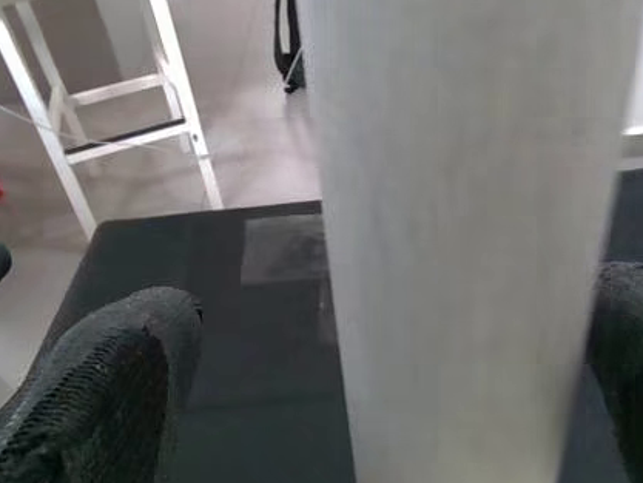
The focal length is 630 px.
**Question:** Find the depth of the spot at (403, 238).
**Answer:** approximately 6.5 cm

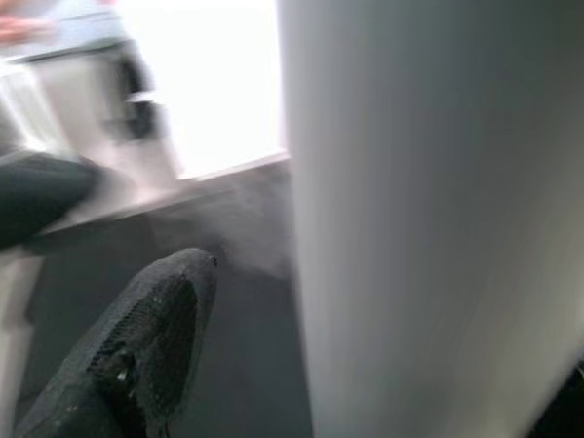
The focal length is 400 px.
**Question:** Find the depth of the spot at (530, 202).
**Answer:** approximately 5.2 cm

